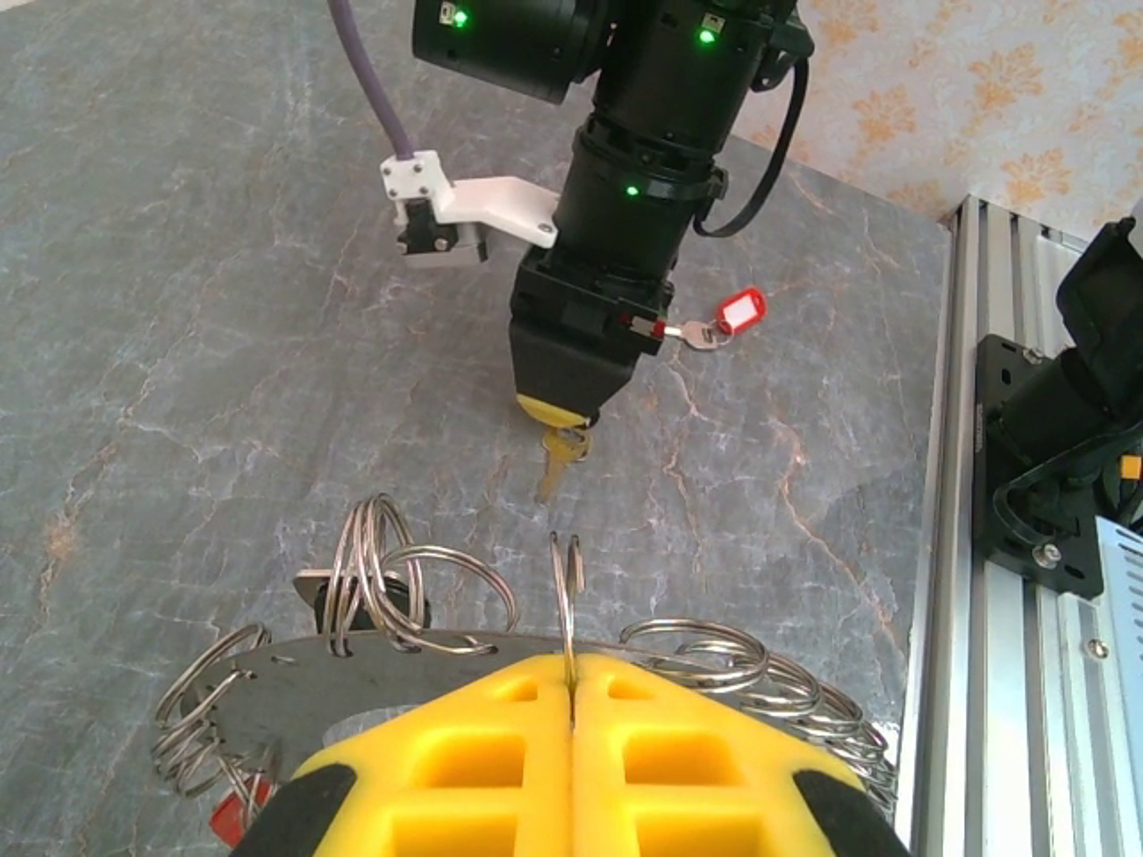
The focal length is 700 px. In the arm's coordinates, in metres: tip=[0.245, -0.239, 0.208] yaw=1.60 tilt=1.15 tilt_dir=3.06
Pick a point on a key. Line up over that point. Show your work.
Key: pixel (568, 445)
Spot straight below the gripper: below the picture
Offset right in the picture ~ 0.040 m
Offset up in the picture ~ 0.186 m
Picture right, in the arm's axes = (cos(yaw), sin(yaw)) = (cos(1.60), sin(1.60)) = (-0.029, 1.000)
Picture up, in the arm's axes = (-sin(yaw), cos(yaw)) = (-1.000, -0.029)
Move = offset right * picture right + offset up * picture up = 0.040 * (-0.029, 1.000) + 0.186 * (-1.000, -0.029) = (-0.187, 0.035) m
Target = tip + move = (0.245, -0.239) + (-0.187, 0.035) = (0.058, -0.204) m
Length of the move = sqrt((-0.187)**2 + 0.035**2) = 0.190 m
Already lined up (within 0.02 m)? 0.190 >= 0.02, so no
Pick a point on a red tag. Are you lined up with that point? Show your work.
Red tag: pixel (740, 311)
Spot straight below the gripper: below the picture
Offset right in the picture ~ 0.155 m
Offset up in the picture ~ 0.317 m
Picture right, in the arm's axes = (cos(yaw), sin(yaw)) = (cos(1.60), sin(1.60)) = (-0.029, 1.000)
Picture up, in the arm's axes = (-sin(yaw), cos(yaw)) = (-1.000, -0.029)
Move = offset right * picture right + offset up * picture up = 0.155 * (-0.029, 1.000) + 0.317 * (-1.000, -0.029) = (-0.321, 0.146) m
Target = tip + move = (0.245, -0.239) + (-0.321, 0.146) = (-0.076, -0.093) m
Length of the move = sqrt((-0.321)**2 + 0.146**2) = 0.353 m
Lined up (within 0.02 m)? 0.353 >= 0.02, so no
